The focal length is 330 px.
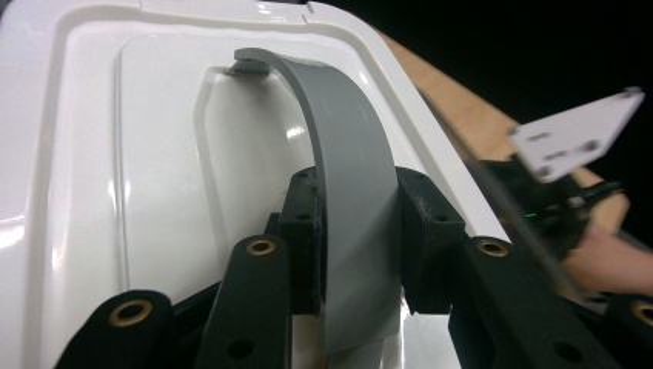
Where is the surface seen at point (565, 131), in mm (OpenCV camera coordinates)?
(164, -36, 224)

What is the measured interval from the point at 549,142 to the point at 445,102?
12.75 inches

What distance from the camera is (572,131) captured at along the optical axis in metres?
0.222

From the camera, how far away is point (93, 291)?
0.088m

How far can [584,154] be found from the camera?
21.2 centimetres

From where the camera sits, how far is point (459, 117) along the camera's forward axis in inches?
19.99

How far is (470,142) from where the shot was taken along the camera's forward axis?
1.543 ft

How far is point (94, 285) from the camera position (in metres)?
0.089

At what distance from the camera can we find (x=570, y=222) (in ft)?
0.774

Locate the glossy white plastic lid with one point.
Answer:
[116,191]

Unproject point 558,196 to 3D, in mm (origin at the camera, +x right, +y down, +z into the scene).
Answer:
(165, 9, 234)

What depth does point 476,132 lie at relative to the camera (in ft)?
1.609
